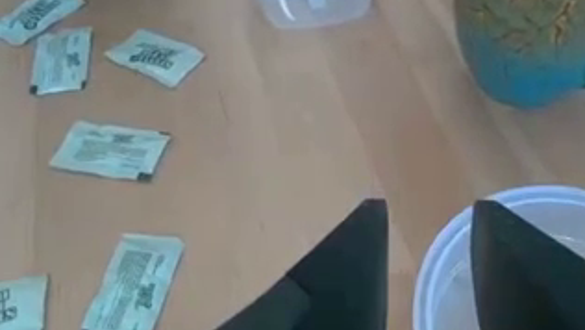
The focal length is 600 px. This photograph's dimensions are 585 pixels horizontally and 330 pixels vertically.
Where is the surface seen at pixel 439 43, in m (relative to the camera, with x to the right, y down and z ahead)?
(0.101, -0.083, 0.399)

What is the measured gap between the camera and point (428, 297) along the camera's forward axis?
20.4 cm

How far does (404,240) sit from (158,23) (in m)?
0.247

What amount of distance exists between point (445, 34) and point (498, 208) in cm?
32.7

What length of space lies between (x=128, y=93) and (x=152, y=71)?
2.3 centimetres

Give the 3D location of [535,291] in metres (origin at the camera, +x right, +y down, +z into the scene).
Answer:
(0.031, 0.016, 0.073)

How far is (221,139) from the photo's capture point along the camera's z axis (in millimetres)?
370

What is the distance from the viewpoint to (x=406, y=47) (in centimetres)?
40.0

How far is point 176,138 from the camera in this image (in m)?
0.375

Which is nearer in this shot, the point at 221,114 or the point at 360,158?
the point at 360,158

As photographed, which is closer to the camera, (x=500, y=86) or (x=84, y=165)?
(x=500, y=86)

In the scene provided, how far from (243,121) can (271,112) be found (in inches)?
0.71

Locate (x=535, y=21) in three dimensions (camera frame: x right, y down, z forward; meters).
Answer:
(0.120, -0.071, 0.280)

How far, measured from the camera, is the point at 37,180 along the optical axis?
1.206 ft

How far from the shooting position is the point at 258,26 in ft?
1.412

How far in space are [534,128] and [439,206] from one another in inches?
3.22

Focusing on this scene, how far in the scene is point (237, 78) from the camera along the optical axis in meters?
0.401

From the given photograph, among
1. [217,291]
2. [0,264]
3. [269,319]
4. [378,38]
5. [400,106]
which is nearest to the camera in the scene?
[269,319]

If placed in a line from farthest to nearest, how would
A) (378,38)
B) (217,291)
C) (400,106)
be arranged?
1. (378,38)
2. (400,106)
3. (217,291)

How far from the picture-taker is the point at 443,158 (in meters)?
0.341

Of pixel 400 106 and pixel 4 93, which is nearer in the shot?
pixel 400 106

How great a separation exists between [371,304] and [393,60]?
1.086 feet

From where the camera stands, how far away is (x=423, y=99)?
371mm
